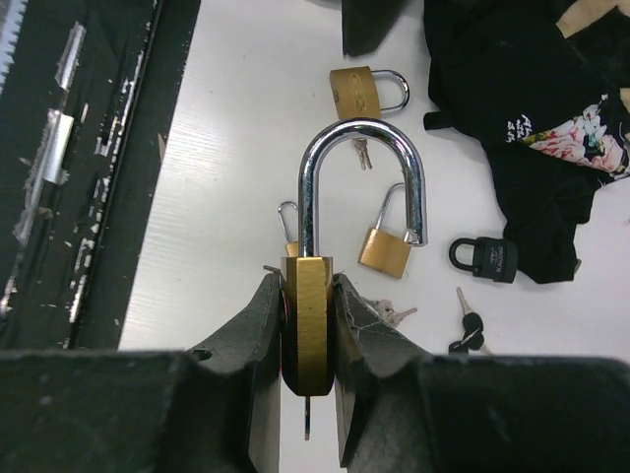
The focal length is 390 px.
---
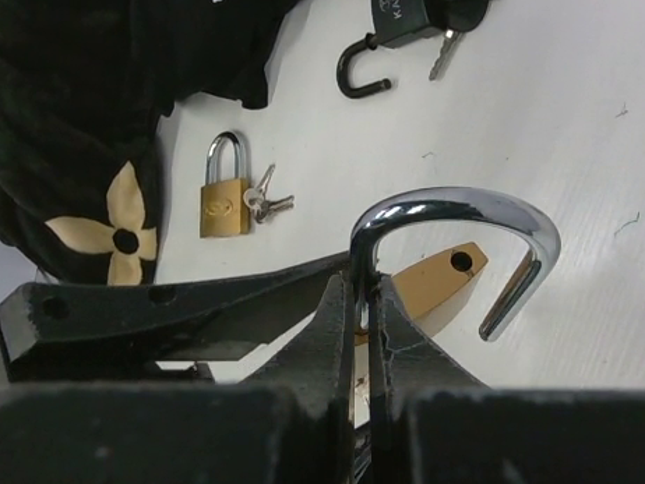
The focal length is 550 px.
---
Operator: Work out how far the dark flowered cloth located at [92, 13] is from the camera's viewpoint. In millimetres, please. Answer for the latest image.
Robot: The range from the camera to the dark flowered cloth located at [92, 13] is 530 mm.
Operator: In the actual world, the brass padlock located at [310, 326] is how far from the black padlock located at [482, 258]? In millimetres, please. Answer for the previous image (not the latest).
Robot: The actual distance between the brass padlock located at [310, 326] and the black padlock located at [482, 258] is close to 431 mm.
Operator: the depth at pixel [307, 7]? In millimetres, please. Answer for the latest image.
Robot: Measured from the camera, pixel [307, 7] is 455 mm away.
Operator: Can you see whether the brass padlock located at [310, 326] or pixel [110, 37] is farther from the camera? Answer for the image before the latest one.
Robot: Of the brass padlock located at [310, 326] and pixel [110, 37], the one with the larger depth is pixel [110, 37].
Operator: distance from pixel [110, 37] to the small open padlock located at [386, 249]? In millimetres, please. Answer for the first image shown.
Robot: Pixel [110, 37] and the small open padlock located at [386, 249] sit about 380 mm from each other.
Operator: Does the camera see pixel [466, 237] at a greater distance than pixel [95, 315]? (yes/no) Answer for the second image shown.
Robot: Yes
